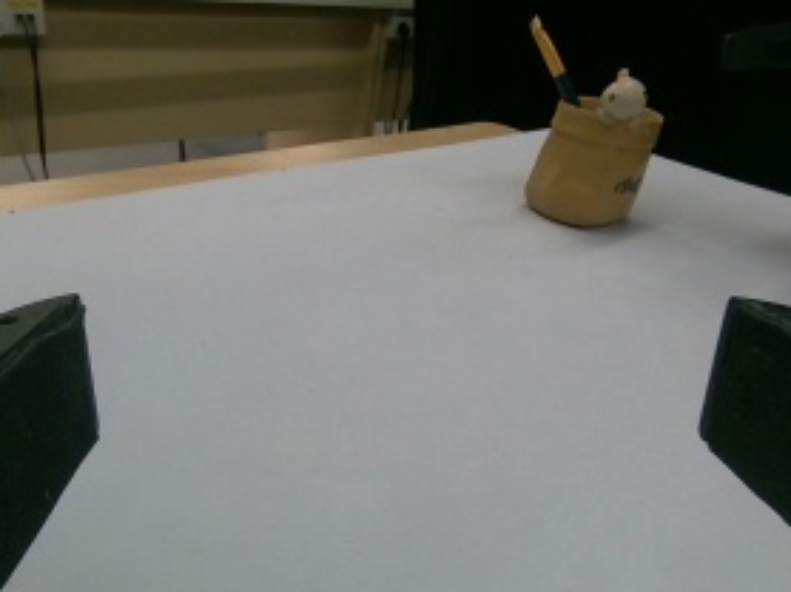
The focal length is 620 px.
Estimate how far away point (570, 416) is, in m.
0.257
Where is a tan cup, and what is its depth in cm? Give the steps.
Pixel: (596, 155)
Edges: (544, 143), (640, 179)
Apparent size = sqrt((640 - 544)^2 + (179 - 143)^2) = 103 px
Actual size ≈ 7.1 cm
Depth = focal length * actual size / apparent size = 620 * 7.1 / 103 = 42.7 cm
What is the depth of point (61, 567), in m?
0.176
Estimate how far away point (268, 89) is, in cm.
181.1
